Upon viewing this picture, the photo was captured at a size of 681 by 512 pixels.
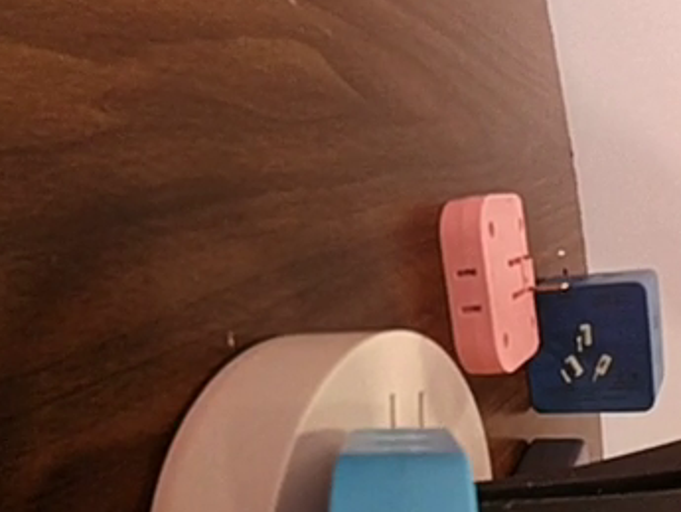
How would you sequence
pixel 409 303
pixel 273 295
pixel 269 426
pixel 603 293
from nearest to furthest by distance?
1. pixel 269 426
2. pixel 273 295
3. pixel 409 303
4. pixel 603 293

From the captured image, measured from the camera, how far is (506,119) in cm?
31.4

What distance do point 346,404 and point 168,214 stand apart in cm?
5.0

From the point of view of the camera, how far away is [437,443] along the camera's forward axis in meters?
0.080

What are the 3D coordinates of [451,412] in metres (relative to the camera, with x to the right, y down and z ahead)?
(0.026, 0.036, 0.151)

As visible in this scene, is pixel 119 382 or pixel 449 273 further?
pixel 449 273

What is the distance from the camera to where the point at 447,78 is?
25.4 centimetres

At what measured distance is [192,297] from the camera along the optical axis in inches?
5.07

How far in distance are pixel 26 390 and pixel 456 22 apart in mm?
234

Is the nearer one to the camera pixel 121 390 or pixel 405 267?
pixel 121 390

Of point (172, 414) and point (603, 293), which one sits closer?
point (172, 414)

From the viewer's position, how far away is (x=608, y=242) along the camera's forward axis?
48.4 cm

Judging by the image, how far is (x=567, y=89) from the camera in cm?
48.8

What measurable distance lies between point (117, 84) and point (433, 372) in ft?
0.297

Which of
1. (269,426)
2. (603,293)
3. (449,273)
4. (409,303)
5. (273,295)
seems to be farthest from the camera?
(603,293)

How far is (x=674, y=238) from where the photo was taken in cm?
45.7

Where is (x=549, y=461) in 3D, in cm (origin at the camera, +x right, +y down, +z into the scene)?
(9.1, 8.8, 26.8)

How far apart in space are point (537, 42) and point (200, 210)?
0.319 m

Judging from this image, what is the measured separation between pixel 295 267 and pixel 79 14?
3.01 inches

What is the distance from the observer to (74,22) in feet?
0.361

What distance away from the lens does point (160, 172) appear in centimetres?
12.6

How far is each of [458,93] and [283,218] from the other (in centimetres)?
13.5

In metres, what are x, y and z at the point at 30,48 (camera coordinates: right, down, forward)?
(-0.053, -0.036, 0.102)
